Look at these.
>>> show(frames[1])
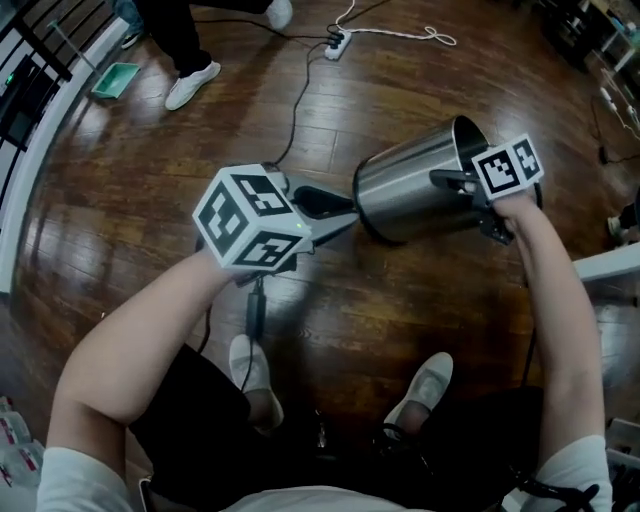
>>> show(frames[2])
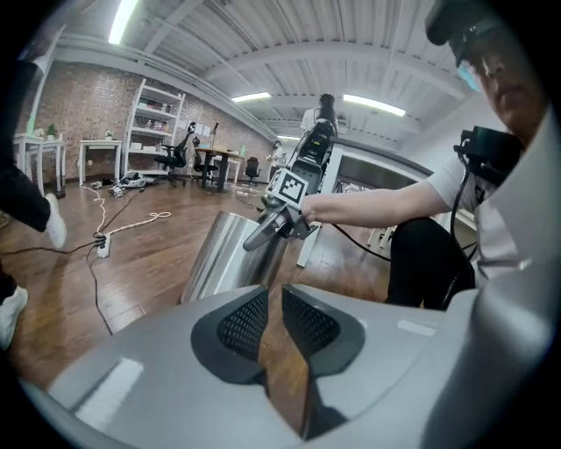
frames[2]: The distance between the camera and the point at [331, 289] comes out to 62 centimeters.
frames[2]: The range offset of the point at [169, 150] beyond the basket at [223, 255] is 141 centimeters.
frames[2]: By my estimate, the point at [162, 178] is 222 centimeters from the camera.
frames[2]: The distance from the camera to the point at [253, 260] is 27 centimeters.
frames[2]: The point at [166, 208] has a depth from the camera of 107 centimeters.
